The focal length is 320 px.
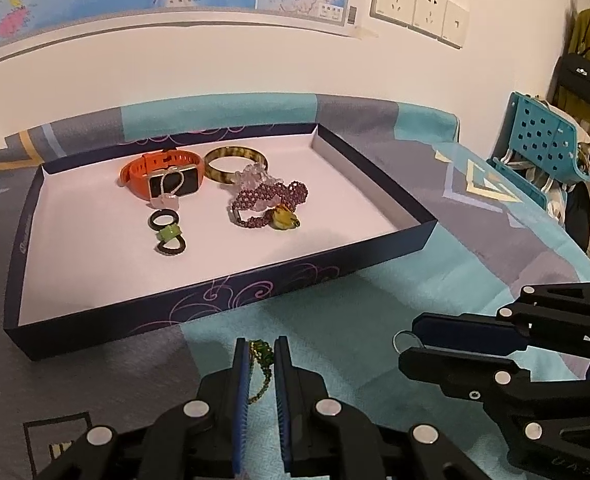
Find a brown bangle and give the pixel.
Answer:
(234,165)

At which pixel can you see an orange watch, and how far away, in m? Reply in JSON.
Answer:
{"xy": [159, 173], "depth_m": 0.227}

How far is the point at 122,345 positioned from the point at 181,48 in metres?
0.32

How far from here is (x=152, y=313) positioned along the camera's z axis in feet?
0.48

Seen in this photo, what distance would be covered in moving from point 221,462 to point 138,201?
0.23 metres

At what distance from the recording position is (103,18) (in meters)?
0.23

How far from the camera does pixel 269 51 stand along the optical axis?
1.151ft

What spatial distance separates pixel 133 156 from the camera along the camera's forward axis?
26.2 centimetres

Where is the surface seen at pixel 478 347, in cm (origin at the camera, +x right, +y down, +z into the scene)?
(9.4, 5.1, 13.3)

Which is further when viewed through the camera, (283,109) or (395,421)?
(283,109)

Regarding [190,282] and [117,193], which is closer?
[190,282]

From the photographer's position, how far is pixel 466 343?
13.5 centimetres

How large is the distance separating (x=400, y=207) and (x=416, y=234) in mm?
46

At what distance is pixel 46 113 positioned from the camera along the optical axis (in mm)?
250

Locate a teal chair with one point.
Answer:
(538,140)

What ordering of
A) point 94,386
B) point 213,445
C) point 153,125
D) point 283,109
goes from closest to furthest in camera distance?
point 213,445, point 94,386, point 153,125, point 283,109

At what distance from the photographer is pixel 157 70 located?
29.8cm

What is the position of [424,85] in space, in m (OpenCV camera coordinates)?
(0.248, -0.292, 0.510)

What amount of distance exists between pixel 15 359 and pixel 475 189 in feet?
1.65

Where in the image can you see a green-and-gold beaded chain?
[265, 363]

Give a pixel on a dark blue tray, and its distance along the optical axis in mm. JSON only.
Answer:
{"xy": [134, 315], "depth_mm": 140}

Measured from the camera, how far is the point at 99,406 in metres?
0.12
